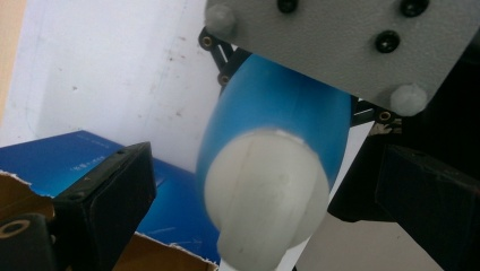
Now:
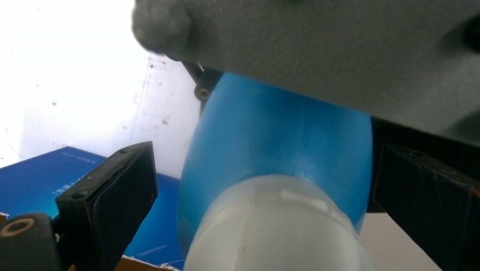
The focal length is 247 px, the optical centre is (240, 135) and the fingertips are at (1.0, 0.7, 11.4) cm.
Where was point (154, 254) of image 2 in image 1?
[164, 234]
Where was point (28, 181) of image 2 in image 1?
[47, 156]
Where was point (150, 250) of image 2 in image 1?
[160, 229]
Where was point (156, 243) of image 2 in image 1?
[166, 223]
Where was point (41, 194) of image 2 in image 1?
[59, 169]
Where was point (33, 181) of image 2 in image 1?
[51, 157]
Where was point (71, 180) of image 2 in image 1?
[87, 160]
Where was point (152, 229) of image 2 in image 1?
[162, 212]
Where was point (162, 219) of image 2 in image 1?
[171, 204]
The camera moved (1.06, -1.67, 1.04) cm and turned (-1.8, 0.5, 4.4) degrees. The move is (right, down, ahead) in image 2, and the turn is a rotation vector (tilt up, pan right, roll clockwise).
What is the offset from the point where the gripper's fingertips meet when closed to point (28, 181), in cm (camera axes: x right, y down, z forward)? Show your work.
In image 1: (47, 156)
Lens distortion: small
Corrected for the turn = (47, 156) rotated by (1.8, -0.5, -4.4) degrees = (46, 163)
Disparity in x = 46 - 28 = 18 px
Pixels from centre = 46 - 240 = -194 px
Depth = (focal length * move right - pixels from centre * move ahead) / disparity = (247 * 1.06 - (-194) * 1.04) / 18 = (261.82 - (-201.76)) / 18 = 463.58 / 18 = 25.8 cm
Right of the camera: about -22.4 cm
Down from the camera: about 4.8 cm
From the fingertips = (right, down, depth) - fingertips = (-22.4, 4.8, 25.8) - (1.0, 0.7, 11.4) = (-23.4, 4.1, 14.4) cm
Is that point where the fingertips would close? no
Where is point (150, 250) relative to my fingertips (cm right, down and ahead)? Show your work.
In image 1: (160, 229)
Lens distortion: small
Corrected for the turn = (160, 229) rotated by (1.8, -0.5, -4.4) degrees = (166, 226)
Disparity in y = 226 - 250 = -24 px
Pixels from centre = 226 - 135 = 91 px
Depth = (focal length * move down - pixels from centre * move ahead) / disparity = (247 * (-1.67) - 91 * 1.04) / (-24) = (-412.49 - 94.64) / (-24) = -507.13 / (-24) = 21.1 cm
Right of the camera = (x - centre x) * depth / focal length = (150 - 240) * 21.1 / 247 = -7.7 cm
Down from the camera = (y - centre y) * depth / focal length = (250 - 135) * 21.1 / 247 = 9.8 cm
From the fingertips = (right, down, depth) - fingertips = (-7.7, 9.8, 21.1) - (1.0, 0.7, 11.4) = (-8.7, 9.1, 9.7) cm
Is that point where the fingertips would close? no
